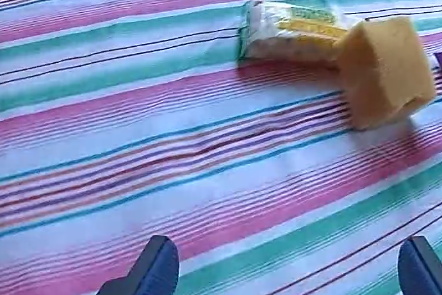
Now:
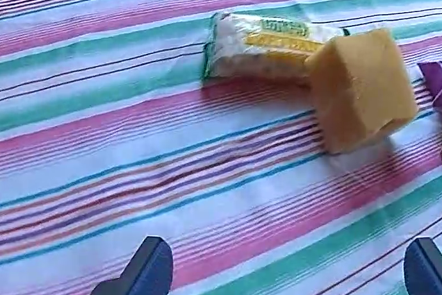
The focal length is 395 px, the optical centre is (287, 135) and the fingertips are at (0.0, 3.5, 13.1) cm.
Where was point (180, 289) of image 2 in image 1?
[220, 248]
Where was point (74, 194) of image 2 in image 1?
[117, 160]
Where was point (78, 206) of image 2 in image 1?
[121, 170]
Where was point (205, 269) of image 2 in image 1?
[244, 230]
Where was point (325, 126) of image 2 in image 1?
[352, 104]
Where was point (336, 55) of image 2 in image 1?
[363, 38]
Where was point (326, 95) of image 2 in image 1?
[354, 75]
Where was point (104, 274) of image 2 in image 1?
[145, 233]
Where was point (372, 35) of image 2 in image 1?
[395, 23]
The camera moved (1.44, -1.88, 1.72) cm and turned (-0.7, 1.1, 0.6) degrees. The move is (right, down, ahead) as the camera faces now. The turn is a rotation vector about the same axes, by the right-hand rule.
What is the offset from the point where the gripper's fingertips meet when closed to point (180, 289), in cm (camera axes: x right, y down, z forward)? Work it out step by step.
Same point in image 1: (220, 248)
Lens distortion: too large to triangulate
Estimated depth ≈ 17.2 cm
Right of the camera ≈ -5.0 cm
Down from the camera ≈ 7.3 cm
Offset = (right, down, depth) − fingertips = (-5.0, 7.3, 17.2) − (0.0, 3.5, 13.1) = (-5.0, 3.8, 4.1) cm
Would the fingertips close on that exact spot? no
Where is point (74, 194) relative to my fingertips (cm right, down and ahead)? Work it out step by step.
Same point in image 1: (117, 160)
Lens distortion: too large to triangulate
Estimated depth ≈ 18.1 cm
Right of the camera ≈ -10.9 cm
Down from the camera ≈ 3.0 cm
Offset = (right, down, depth) − fingertips = (-10.9, 3.0, 18.1) − (0.0, 3.5, 13.1) = (-10.9, -0.5, 5.0) cm
Would the fingertips close on that exact spot? no
